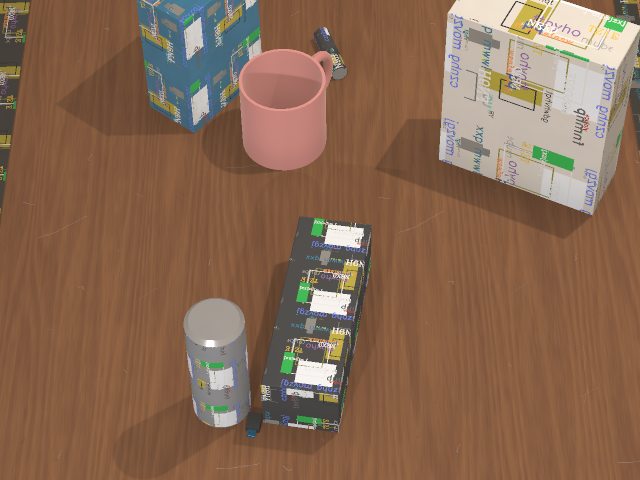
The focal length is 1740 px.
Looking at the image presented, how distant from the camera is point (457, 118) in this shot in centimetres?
173.4

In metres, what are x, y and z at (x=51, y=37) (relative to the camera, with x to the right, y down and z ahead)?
(-0.296, -0.223, 1.915)

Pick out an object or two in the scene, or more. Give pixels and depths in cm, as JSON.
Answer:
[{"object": "box", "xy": [537, 95], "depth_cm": 165.6}, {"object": "mug", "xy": [284, 89], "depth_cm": 181.6}]

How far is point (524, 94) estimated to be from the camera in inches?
65.49

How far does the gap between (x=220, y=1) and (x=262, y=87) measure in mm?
114

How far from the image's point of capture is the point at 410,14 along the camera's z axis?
193.1 cm

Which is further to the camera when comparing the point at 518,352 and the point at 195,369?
the point at 518,352

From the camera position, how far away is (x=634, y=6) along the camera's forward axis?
10.037 feet

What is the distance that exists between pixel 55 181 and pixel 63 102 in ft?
0.37

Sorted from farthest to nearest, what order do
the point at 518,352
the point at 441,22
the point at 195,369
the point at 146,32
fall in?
the point at 441,22, the point at 146,32, the point at 518,352, the point at 195,369

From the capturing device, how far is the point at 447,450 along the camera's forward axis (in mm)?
1572

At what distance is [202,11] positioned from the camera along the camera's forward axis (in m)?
1.72

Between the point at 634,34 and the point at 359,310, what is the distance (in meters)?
0.36

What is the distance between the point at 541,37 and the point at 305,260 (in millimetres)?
302

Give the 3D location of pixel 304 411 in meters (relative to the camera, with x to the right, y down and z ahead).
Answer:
(-0.014, 0.155, 1.567)

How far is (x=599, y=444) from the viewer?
1.57m

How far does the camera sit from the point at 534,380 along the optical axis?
161.9 cm

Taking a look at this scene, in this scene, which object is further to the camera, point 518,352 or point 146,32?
point 146,32
